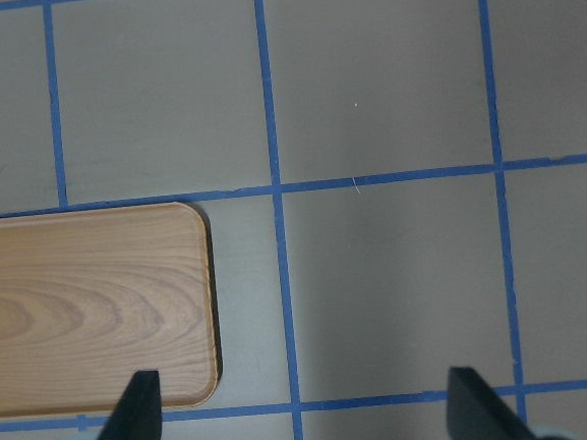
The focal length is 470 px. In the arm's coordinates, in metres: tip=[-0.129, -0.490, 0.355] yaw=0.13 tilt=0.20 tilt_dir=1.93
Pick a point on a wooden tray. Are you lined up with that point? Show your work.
Wooden tray: at (78, 307)
Where the gripper would land: (293, 289)
Error right in the picture ~ -0.243 m
Error up in the picture ~ -0.018 m
Picture right, in the arm's axes = (cos(yaw), sin(yaw)) = (cos(0.13), sin(0.13)) = (0.992, 0.130)
Picture up, in the arm's axes = (-sin(yaw), cos(yaw)) = (-0.130, 0.992)
Move = error right * picture right + error up * picture up = -0.243 * (0.992, 0.130) + (-0.018) * (-0.130, 0.992) = (-0.239, -0.049) m
New position = tip + move = (-0.129, -0.490) + (-0.239, -0.049) = (-0.368, -0.539) m
Distance to move = sqrt((-0.239)**2 + (-0.049)**2) = 0.244 m
Lined up (within 0.02 m)? 0.244 >= 0.02, so no
